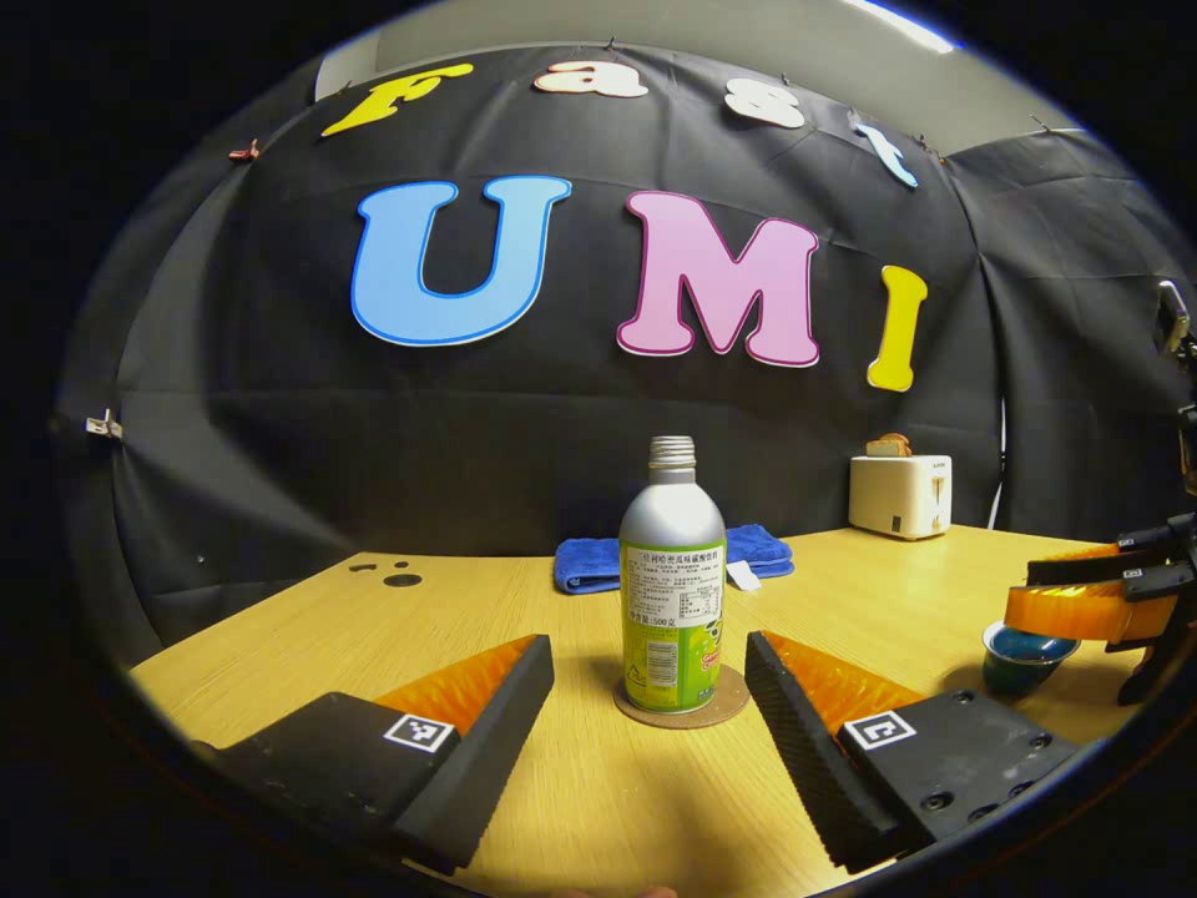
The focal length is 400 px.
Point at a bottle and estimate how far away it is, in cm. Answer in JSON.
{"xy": [673, 528], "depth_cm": 18.6}
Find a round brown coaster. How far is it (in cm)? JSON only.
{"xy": [728, 700], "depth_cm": 20.2}
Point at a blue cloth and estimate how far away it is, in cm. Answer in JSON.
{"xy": [584, 556], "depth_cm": 48.1}
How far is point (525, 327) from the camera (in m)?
0.456
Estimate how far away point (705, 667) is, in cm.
19.1
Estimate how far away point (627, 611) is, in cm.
19.9
